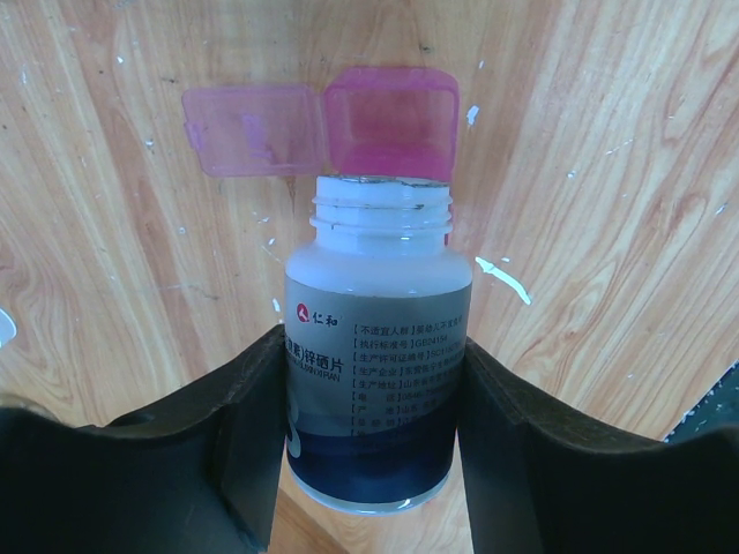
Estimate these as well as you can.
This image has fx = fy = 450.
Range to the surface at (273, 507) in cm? 11.8 centimetres
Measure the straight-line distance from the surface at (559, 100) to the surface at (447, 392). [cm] 9.6 centimetres
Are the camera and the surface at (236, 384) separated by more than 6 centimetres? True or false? true
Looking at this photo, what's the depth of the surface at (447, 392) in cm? 11.5 centimetres
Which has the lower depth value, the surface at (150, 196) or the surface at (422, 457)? the surface at (422, 457)
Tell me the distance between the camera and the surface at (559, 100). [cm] 14.0 centimetres
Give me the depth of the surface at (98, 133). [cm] 17.0 centimetres
